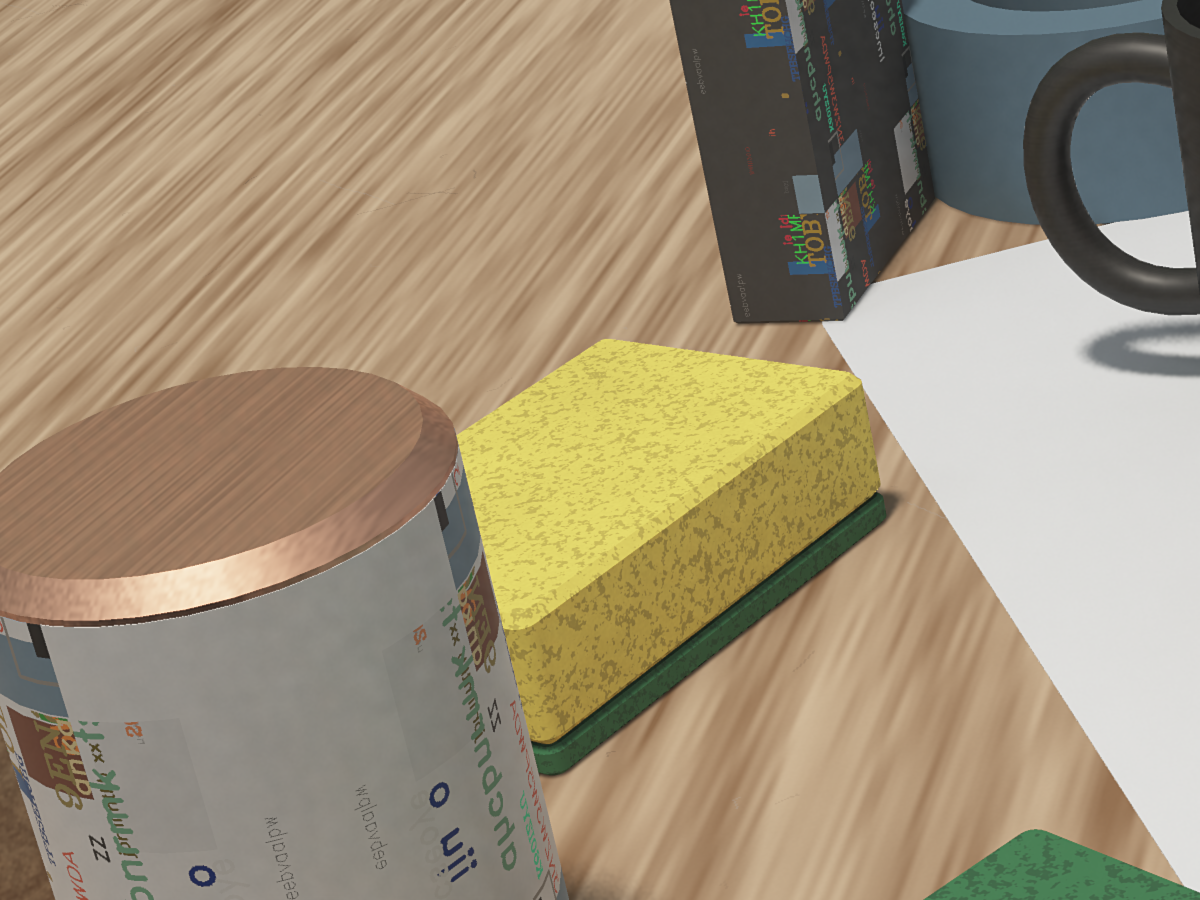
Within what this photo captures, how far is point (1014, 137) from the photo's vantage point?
76.6cm

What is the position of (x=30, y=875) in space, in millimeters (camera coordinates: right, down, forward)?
(-97, 72, 551)

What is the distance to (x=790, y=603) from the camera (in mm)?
624

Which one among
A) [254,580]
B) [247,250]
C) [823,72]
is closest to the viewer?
[254,580]

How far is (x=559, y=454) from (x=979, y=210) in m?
0.19

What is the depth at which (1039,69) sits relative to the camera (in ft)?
2.47

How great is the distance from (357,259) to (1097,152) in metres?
0.20

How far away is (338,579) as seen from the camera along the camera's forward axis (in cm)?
43.3

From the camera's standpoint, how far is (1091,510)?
633mm

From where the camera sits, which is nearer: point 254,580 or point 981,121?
point 254,580

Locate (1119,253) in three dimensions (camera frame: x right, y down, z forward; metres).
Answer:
(0.108, -0.041, 0.671)

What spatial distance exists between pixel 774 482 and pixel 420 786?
18.3 cm

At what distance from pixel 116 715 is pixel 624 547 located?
0.17 meters

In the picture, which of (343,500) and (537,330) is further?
(537,330)

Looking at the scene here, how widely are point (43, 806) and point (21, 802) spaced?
0.305 feet

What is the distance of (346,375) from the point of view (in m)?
0.48

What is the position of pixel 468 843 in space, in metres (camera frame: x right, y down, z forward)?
(-0.019, 0.056, 0.458)

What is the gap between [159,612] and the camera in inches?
16.85

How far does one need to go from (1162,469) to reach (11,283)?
368 mm

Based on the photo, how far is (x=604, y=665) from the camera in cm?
58.6

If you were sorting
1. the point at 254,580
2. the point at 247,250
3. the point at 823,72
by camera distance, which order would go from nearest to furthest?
the point at 254,580 < the point at 823,72 < the point at 247,250

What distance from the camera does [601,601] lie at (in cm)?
58.3
